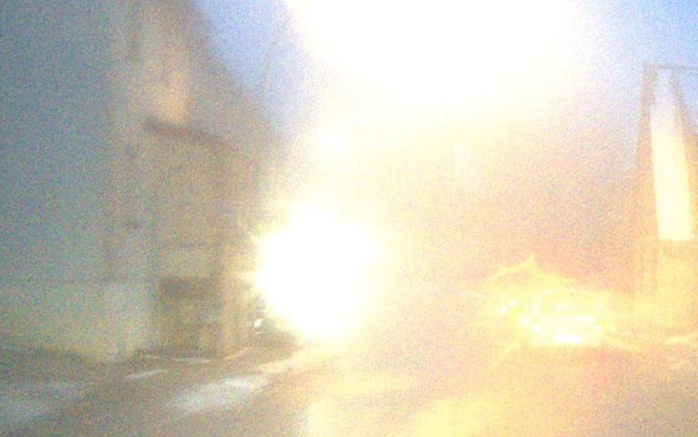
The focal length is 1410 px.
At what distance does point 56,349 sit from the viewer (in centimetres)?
2211

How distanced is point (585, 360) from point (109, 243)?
1032 cm

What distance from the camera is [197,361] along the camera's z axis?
24.9 meters

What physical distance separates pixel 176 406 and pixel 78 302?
5.88 metres

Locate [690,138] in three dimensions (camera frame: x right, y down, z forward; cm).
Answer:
(906, -206, 3696)

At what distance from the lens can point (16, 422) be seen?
14.6 meters

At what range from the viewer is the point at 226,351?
84.0 feet

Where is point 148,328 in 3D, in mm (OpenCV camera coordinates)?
(-3525, 1866, 25787)

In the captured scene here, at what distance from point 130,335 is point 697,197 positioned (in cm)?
1422

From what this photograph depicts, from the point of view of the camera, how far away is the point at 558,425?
15.1m

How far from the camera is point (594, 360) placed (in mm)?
27766

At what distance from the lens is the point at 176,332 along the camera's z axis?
93.7 feet

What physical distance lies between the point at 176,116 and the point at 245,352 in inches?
189

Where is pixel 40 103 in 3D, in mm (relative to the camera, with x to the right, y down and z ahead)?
(-4591, -1637, 22227)

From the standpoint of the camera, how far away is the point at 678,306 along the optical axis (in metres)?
35.4

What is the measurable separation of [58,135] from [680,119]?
67.4ft

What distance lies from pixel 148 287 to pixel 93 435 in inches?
488

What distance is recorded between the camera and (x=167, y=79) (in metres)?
28.1
